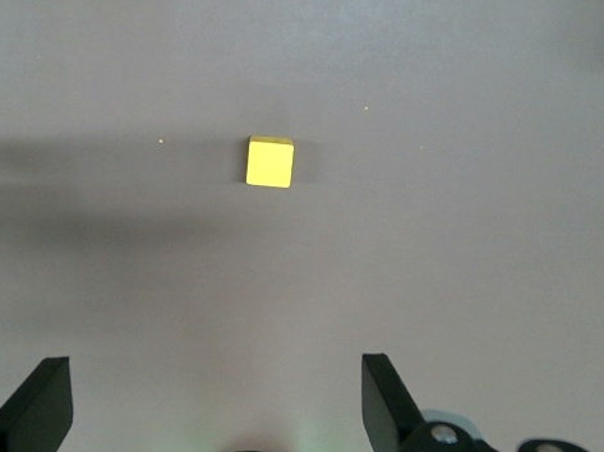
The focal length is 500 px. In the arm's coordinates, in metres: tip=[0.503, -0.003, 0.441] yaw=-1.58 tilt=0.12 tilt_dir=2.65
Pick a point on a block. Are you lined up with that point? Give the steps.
Block: at (270, 160)
Spot straight below the gripper: (256, 158)
Offset right in the picture ≈ 0.014 m
Offset up in the picture ≈ -0.003 m
Picture right, in the arm's axes = (cos(yaw), sin(yaw)) = (cos(-1.58), sin(-1.58)) = (-0.009, -1.000)
Picture up, in the arm's axes = (-sin(yaw), cos(yaw)) = (1.000, -0.009)
Move = offset right × picture right + offset up × picture up = 0.014 × (-0.009, -1.000) + (-0.003) × (1.000, -0.009) = (-0.003, -0.014) m
New position = tip + move = (0.503, -0.003) + (-0.003, -0.014) = (0.500, -0.017) m
Distance to move = √((-0.003)² + (-0.014)²) = 0.014 m
Lined up (within 0.02 m)? 0.014 < 0.02, so yes
